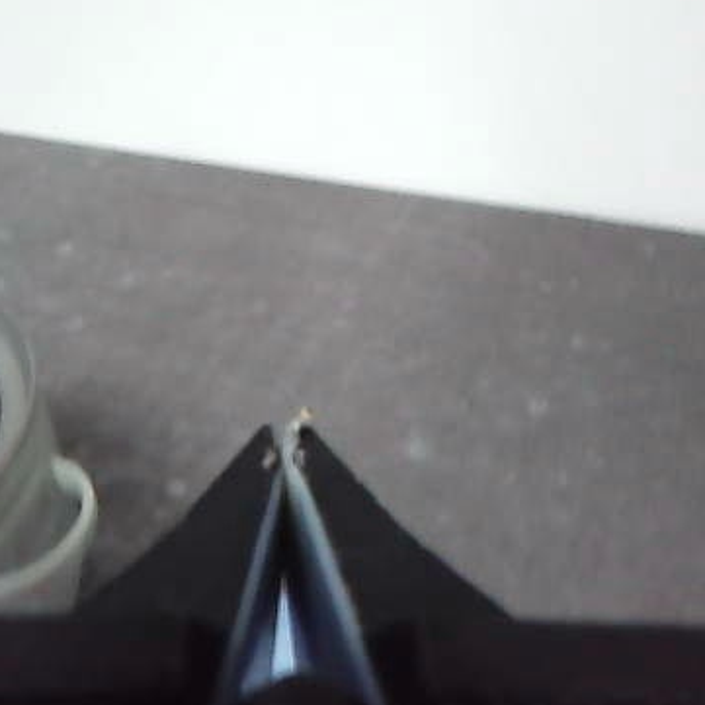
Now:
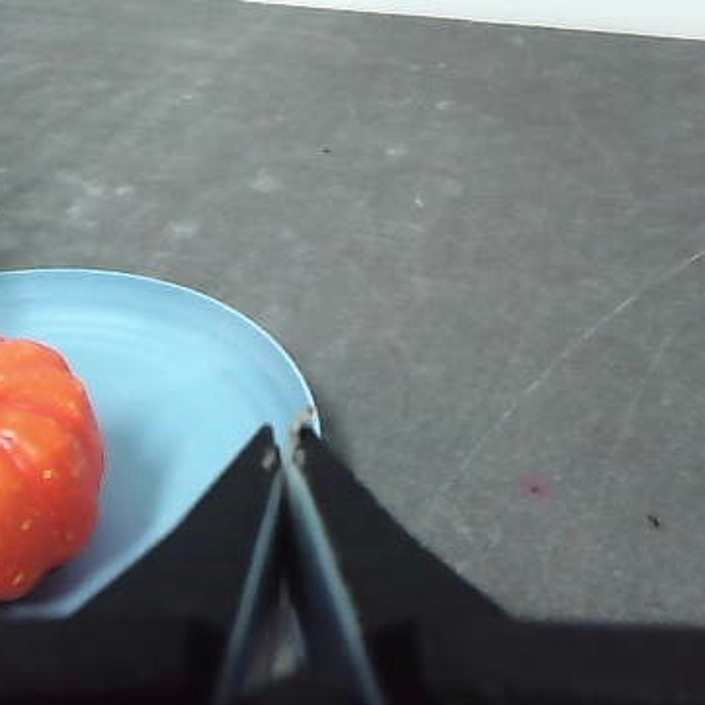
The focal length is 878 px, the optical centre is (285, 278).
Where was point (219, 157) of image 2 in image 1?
[374, 411]
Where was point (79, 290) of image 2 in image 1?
hidden
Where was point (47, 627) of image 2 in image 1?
on the gripper
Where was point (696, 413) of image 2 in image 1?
out of view
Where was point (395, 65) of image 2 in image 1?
[529, 283]
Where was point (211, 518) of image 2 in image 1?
on the gripper
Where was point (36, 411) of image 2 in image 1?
out of view
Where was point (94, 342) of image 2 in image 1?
hidden
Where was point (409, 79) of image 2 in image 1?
[543, 303]
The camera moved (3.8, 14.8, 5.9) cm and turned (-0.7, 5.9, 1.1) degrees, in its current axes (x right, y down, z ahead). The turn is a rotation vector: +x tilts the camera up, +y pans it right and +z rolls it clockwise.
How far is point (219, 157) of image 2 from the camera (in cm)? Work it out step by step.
In image 1: (374, 411)
Lens distortion: small
With the camera's turn undone = (374, 411) rotated by (0.7, -5.9, -1.1) degrees = (286, 399)
Parallax in y = 399 - 157 = 242 px
Pixels from centre = 399 - 278 = 121 px
Depth = (focal length × move down - pixels from centre × move ahead) / parallax = (878 × 14.8 - 121 × 5.9) / 242 = (12994.4 - 713.9) / 242 = 12280.5 / 242 = 50.7 cm
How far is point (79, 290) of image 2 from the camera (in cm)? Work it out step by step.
In image 1: hidden, so can't triangulate
Depth by eye ≈ 35.2 cm
